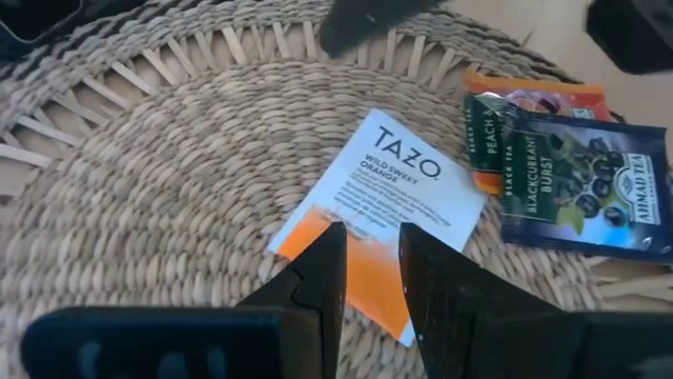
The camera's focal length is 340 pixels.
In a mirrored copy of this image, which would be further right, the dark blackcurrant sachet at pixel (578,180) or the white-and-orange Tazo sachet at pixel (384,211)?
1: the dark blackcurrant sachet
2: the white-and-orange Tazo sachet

2

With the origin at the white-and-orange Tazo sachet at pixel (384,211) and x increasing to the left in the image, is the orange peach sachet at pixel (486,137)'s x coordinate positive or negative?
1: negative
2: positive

1

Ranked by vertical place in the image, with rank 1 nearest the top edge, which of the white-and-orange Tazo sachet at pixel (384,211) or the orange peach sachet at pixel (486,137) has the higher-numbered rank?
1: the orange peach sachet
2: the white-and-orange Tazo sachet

2

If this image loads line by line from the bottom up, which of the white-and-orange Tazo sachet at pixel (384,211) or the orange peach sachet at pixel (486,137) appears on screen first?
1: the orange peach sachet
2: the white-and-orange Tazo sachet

2

